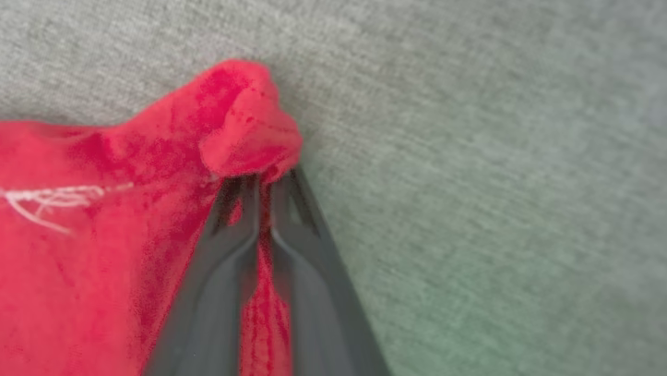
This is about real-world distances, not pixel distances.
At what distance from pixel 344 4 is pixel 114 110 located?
0.170ft

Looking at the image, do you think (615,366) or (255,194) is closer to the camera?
(255,194)

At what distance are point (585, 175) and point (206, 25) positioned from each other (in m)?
0.079

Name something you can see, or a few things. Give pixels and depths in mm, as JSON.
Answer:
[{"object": "garment", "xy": [246, 118], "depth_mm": 82}]

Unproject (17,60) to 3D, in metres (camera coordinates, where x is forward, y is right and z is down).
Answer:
(0.085, -0.068, -0.027)

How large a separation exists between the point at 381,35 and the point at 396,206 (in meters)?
0.034

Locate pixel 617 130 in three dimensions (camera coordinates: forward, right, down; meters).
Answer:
(0.092, 0.053, -0.011)

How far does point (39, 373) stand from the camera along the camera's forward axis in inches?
3.88

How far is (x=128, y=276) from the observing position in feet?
0.296

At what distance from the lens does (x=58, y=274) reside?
0.093 m

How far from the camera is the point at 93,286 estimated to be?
0.092 meters

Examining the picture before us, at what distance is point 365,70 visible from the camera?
0.286 ft

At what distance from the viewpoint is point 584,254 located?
9.8cm

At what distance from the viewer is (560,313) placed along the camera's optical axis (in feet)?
0.332

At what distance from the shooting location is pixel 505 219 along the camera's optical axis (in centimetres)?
9.6

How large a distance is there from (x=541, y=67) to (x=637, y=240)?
39 millimetres
